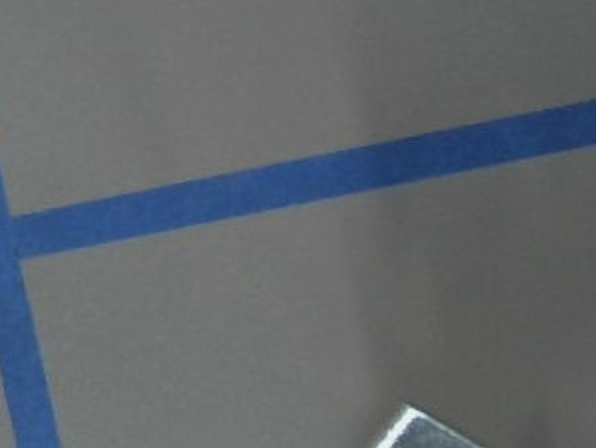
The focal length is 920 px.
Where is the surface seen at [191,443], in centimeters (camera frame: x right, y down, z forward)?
(-2.5, 5.1, 21.5)

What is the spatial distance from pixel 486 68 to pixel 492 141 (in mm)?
16

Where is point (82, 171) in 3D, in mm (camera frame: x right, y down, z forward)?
(-49, -12, 212)

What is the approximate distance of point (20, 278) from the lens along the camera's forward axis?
0.214 meters

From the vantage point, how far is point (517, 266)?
20.8 centimetres

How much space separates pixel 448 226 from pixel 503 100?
0.102 ft

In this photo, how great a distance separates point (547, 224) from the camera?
207 millimetres

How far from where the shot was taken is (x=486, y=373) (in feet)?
0.690

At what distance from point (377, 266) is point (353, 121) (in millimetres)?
33

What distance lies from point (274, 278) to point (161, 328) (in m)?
0.029

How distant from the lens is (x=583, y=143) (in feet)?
0.675

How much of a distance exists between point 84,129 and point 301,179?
0.167 feet

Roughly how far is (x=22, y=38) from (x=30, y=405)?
3.32 inches

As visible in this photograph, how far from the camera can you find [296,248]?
0.211 metres

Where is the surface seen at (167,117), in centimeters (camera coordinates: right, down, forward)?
(-3.0, -2.4, 21.0)

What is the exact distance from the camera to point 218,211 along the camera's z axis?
211 millimetres

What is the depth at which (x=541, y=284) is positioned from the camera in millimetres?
208

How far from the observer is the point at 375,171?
0.208 metres
